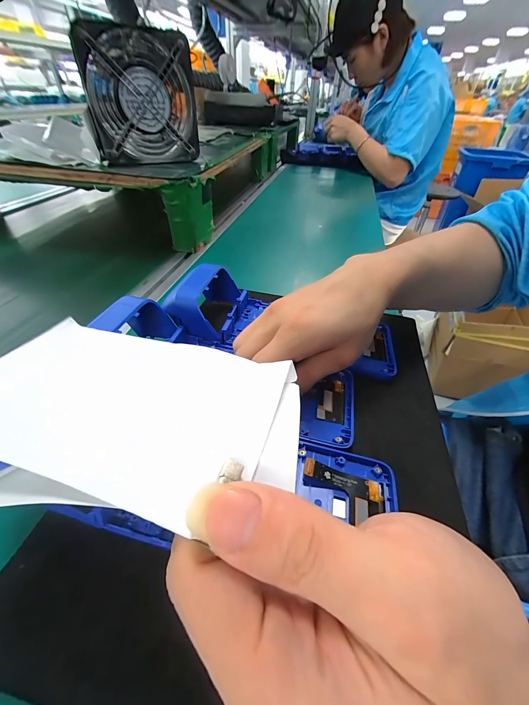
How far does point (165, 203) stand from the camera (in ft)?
1.356

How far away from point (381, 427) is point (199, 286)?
20.3cm

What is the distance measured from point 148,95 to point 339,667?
594mm

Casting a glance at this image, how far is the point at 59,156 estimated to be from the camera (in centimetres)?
41.8

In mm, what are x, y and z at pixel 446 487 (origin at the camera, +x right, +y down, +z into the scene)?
(119, 88, 184)

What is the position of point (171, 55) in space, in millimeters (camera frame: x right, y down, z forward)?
(-131, -416, 394)

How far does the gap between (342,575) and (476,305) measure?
337 millimetres

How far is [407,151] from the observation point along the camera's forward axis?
86.7 centimetres

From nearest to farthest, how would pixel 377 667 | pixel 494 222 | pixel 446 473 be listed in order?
pixel 377 667, pixel 446 473, pixel 494 222

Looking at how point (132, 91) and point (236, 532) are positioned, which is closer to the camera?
point (236, 532)

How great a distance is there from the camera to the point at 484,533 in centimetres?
26.9

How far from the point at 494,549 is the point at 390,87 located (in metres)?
1.220

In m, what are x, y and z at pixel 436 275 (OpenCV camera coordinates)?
(0.151, -0.068, 0.248)

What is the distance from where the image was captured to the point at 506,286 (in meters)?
0.286

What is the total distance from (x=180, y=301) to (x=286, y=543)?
22.4 centimetres

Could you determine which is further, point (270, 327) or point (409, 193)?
point (409, 193)

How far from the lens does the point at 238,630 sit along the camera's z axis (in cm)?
6.9

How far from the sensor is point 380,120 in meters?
0.946

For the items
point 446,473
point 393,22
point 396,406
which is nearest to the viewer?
point 446,473

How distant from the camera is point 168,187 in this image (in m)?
0.395

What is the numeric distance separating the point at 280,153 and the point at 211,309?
4.232 ft

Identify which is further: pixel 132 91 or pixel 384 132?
pixel 384 132

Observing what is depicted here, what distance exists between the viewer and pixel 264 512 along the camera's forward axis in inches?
3.05
